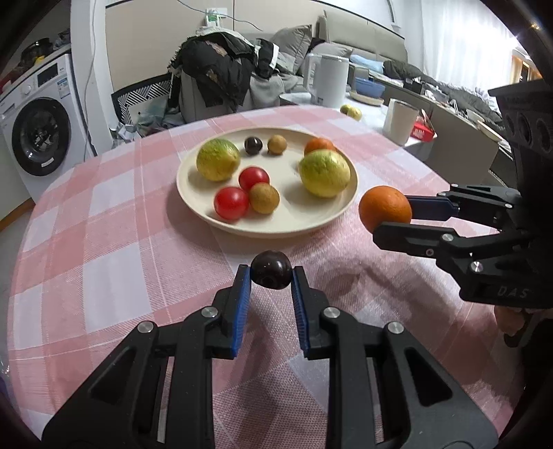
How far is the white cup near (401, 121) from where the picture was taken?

Somewhere near 516 millimeters.

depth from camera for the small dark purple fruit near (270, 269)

124 millimeters, roughly.

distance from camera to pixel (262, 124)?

375 millimeters.

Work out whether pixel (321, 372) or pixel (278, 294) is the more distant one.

Pixel (278, 294) lies farther out.

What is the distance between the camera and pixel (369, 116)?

Close to 750 millimeters.

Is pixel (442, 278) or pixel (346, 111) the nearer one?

Should be pixel (442, 278).

